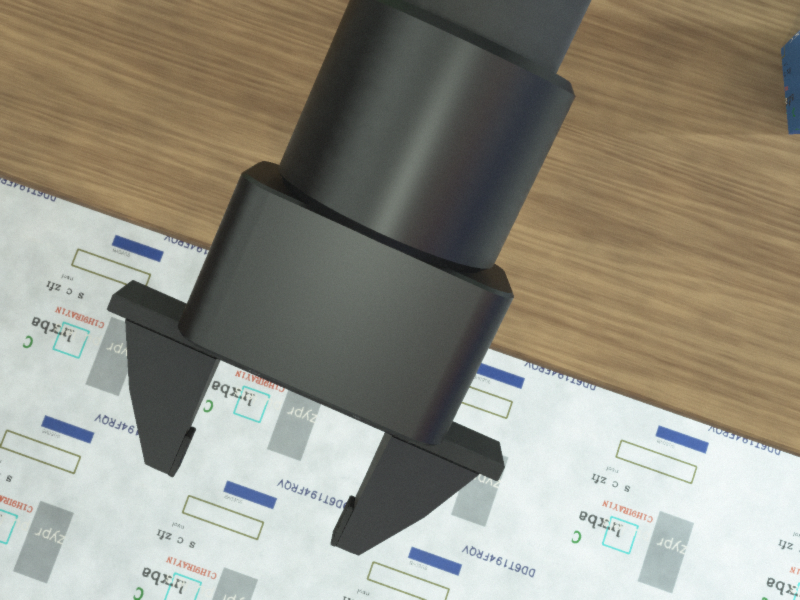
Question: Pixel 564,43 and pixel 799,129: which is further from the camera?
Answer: pixel 799,129

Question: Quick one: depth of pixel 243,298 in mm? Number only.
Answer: 303

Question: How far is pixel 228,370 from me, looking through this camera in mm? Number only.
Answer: 1516

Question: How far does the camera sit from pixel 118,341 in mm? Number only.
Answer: 1520

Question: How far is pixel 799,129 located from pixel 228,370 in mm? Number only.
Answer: 972

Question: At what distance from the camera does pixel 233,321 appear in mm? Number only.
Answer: 305

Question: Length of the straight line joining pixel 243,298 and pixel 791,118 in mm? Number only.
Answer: 556

